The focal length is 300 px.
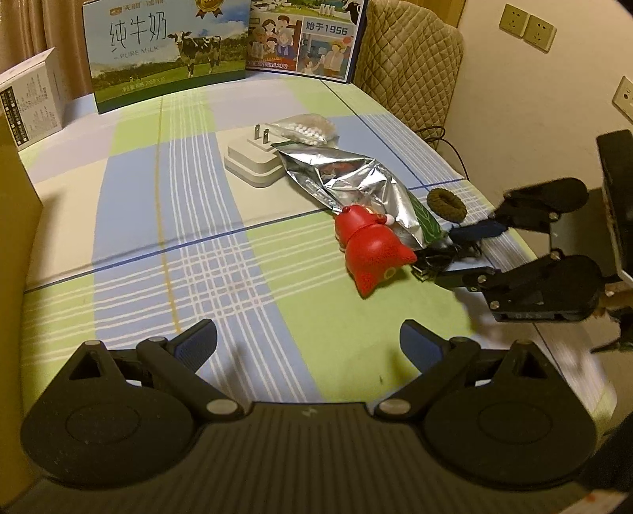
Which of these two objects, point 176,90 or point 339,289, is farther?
point 176,90

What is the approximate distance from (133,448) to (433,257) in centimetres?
24.4

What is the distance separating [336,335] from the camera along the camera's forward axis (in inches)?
8.18

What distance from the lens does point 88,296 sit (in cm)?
19.0

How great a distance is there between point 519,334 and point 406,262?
14.8 centimetres

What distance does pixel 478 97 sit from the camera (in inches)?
27.19

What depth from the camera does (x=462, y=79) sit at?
0.712 metres

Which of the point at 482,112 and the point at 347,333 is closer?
the point at 347,333

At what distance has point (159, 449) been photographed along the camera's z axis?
4.3cm

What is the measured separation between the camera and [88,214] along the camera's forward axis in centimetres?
23.9

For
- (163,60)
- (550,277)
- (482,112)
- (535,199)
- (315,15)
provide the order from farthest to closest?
(482,112) > (315,15) > (163,60) > (535,199) > (550,277)

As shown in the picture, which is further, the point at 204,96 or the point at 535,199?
the point at 204,96

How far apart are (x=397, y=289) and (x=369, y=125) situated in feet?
0.919

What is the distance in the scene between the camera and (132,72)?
1.114 feet

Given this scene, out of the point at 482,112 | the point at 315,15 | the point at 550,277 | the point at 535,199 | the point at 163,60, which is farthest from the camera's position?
the point at 482,112

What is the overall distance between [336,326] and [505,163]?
798mm

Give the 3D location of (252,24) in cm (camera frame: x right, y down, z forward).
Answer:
(-10.5, -41.9, 42.1)

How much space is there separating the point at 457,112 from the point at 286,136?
0.767 m

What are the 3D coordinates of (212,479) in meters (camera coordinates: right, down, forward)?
(-0.017, 0.041, 0.038)

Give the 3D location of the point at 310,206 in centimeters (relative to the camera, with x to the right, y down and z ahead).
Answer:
(0.1, -4.3, 28.5)

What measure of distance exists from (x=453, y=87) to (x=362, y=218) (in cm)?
81.1

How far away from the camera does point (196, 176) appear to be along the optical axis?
0.290 meters

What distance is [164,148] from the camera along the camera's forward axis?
0.315m
